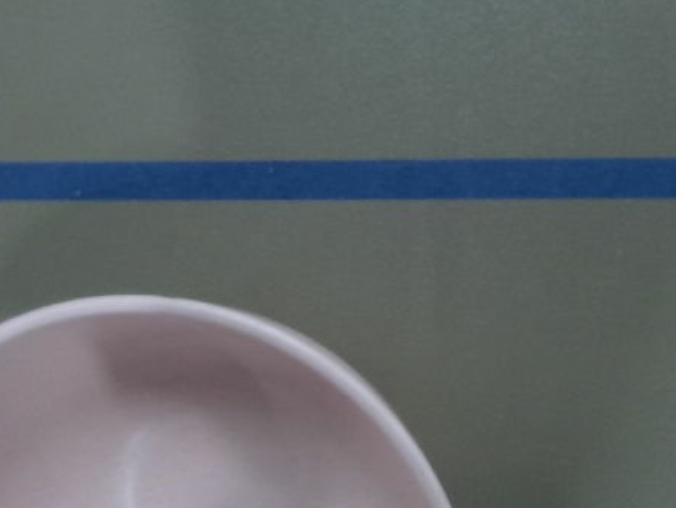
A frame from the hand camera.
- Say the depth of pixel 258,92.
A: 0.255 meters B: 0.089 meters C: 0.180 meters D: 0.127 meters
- C
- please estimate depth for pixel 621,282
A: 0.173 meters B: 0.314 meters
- A
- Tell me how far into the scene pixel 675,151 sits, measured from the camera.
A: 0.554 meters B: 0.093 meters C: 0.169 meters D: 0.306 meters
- C
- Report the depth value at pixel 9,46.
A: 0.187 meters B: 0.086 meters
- A
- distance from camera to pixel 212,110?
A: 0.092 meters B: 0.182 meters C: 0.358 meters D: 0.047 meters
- B
